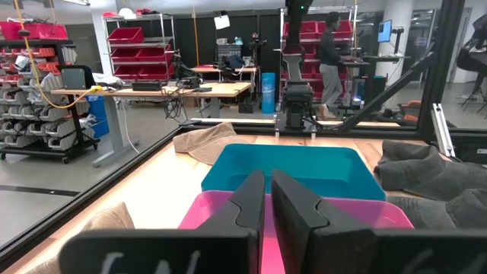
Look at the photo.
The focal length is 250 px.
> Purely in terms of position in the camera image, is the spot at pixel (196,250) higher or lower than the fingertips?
Lower.
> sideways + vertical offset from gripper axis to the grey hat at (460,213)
Right: 27.4 cm / down: 14.7 cm.
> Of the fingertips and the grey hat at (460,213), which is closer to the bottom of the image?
The grey hat at (460,213).
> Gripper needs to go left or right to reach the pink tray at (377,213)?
Right.
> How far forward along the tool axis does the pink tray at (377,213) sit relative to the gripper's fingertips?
~15.4 cm.
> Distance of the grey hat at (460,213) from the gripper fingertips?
~35.7 cm.
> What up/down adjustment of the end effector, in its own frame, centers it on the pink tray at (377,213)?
Down: 13.2 cm.
